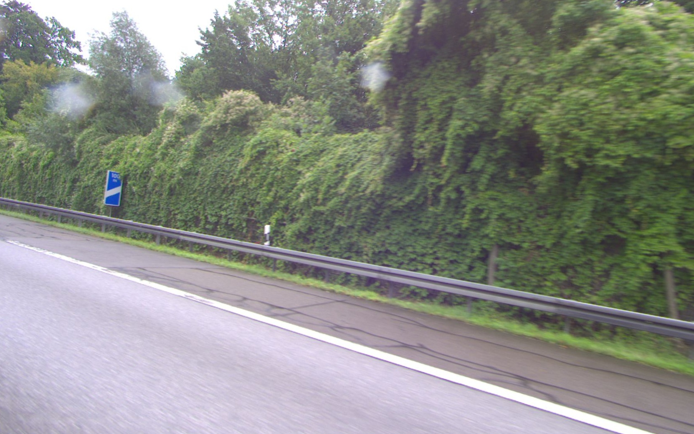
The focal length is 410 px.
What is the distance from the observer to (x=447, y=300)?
37.6ft

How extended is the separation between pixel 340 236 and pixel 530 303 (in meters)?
6.31

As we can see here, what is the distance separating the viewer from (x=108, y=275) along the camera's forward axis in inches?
329

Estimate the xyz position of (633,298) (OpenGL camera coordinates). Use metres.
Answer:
(6.29, -1.71, -8.73)

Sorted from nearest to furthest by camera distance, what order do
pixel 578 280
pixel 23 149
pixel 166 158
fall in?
1. pixel 578 280
2. pixel 166 158
3. pixel 23 149

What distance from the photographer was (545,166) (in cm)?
1005

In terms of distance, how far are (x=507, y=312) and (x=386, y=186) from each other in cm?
454

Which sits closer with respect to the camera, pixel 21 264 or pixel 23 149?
pixel 21 264

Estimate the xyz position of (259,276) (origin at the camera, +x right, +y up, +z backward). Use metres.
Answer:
(-2.28, -1.52, -10.90)

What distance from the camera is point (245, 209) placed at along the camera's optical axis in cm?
1566

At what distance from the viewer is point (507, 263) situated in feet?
32.4

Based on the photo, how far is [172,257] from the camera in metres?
12.7

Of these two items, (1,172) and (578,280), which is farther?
(1,172)

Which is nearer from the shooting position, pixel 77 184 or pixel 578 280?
pixel 578 280

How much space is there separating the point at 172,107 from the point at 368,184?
38.0ft

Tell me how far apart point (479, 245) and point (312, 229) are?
5.96 m

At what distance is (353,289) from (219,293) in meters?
3.76

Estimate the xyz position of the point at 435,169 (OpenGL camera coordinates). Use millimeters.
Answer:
(2303, 1172, -10627)

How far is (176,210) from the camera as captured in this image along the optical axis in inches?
705

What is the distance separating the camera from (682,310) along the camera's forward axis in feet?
27.1

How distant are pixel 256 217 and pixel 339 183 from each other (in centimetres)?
419

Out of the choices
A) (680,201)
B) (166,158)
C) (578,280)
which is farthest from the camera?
(166,158)

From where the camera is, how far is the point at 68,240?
13635 millimetres
